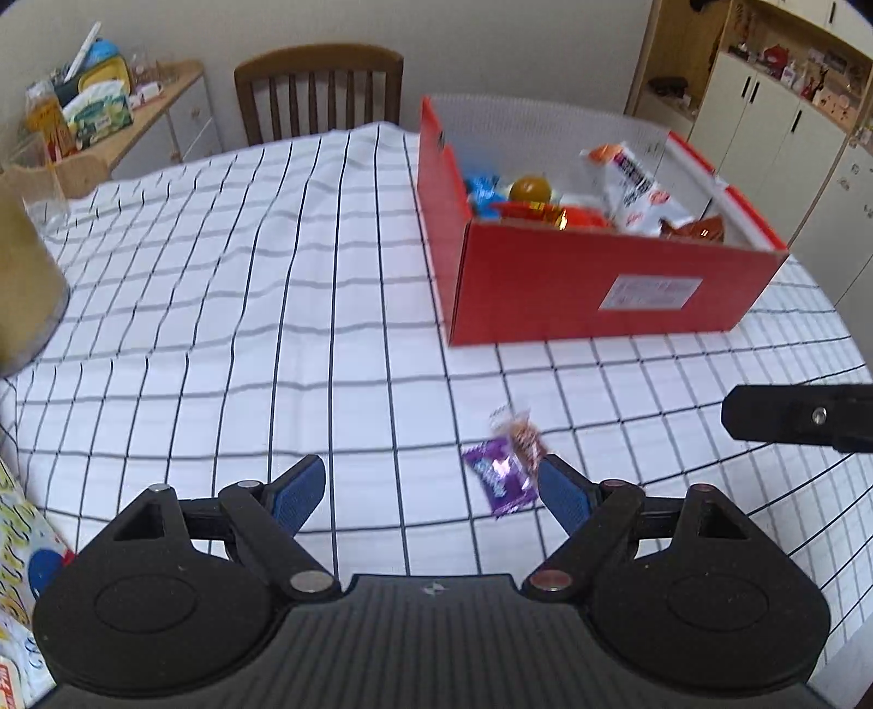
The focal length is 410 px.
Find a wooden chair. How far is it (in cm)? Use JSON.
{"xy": [320, 57], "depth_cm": 77.5}
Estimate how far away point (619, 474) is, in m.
0.231
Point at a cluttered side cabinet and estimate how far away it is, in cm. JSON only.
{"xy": [162, 145], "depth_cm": 57.6}
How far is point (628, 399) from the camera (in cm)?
26.4
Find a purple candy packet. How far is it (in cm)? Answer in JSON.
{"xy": [500, 480], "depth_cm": 22.3}
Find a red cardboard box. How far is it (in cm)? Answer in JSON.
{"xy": [579, 284], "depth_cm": 23.5}
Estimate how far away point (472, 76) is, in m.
0.930
